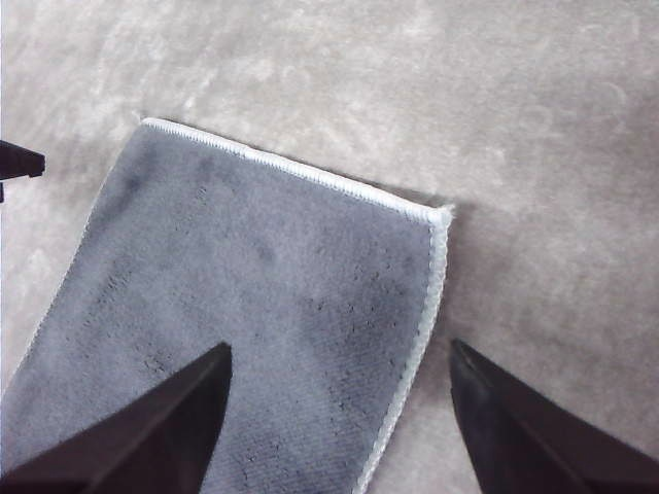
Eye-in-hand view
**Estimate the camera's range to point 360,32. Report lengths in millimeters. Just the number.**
230

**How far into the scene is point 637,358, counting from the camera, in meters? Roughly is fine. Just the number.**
0.14

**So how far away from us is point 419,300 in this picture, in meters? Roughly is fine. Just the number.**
0.18

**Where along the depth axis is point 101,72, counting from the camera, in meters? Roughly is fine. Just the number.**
0.34

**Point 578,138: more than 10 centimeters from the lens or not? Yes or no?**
Yes.

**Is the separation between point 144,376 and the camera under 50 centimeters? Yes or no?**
Yes.

